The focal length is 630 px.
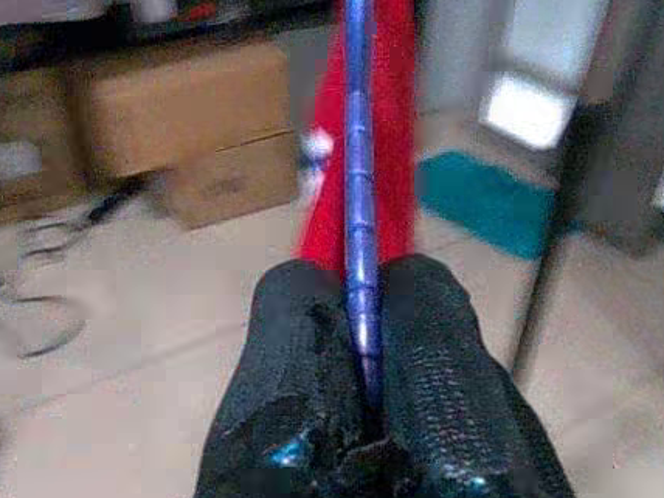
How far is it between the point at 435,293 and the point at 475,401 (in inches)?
0.74

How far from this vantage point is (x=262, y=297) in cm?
9.3

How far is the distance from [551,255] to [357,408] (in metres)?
0.655

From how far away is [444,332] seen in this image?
0.072m

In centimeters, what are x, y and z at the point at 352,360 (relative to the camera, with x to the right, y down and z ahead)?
(0.2, 1.3, 7.6)

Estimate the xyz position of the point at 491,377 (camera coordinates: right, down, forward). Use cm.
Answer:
(1.6, 1.3, 6.6)

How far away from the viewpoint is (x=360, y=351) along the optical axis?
77 mm

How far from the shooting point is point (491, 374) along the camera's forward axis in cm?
6.7

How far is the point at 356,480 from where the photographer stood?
62 mm

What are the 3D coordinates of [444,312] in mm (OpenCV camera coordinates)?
(13, 8, 75)

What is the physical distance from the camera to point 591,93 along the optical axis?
0.567 meters

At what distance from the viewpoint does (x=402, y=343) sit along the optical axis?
0.233 ft

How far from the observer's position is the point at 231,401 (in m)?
0.069

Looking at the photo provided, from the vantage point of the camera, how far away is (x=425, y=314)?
7.4 centimetres

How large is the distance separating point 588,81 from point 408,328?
0.555 metres
